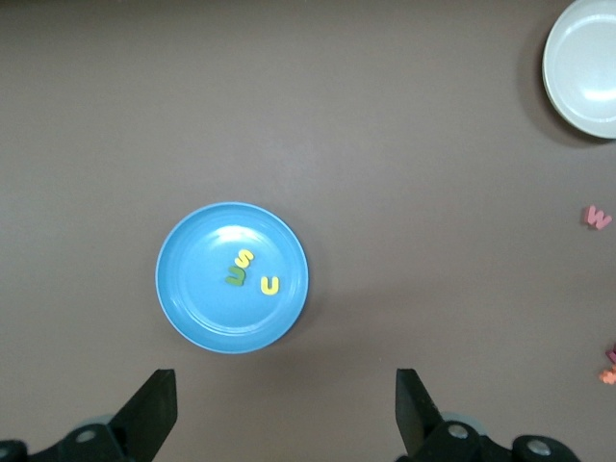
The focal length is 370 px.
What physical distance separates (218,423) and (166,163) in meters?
0.36

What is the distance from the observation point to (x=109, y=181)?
0.50m

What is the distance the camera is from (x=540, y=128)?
0.52 metres

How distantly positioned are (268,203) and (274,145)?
79 millimetres

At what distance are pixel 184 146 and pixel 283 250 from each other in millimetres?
194

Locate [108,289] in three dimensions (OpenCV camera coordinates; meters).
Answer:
(-0.274, 0.073, 0.502)

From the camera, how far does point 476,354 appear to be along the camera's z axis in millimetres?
520

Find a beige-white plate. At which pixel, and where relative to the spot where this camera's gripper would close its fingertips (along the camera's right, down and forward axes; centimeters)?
(587, 68), offset (38.7, -28.9, 33.9)

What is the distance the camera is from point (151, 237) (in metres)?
0.50

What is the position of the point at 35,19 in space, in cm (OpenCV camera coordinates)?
(-36.4, -28.5, 49.0)

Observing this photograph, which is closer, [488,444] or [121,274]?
[488,444]

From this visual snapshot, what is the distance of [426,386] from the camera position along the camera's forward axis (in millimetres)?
518

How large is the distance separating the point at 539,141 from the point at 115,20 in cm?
60.1

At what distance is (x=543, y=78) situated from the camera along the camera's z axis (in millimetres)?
513

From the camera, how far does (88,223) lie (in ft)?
1.64

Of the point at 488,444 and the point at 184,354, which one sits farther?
the point at 184,354

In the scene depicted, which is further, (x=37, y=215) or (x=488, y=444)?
(x=37, y=215)

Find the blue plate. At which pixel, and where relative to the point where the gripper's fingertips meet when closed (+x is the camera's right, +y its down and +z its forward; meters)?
(192,294), offset (-0.147, 0.016, 0.334)

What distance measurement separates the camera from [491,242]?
1.698 feet
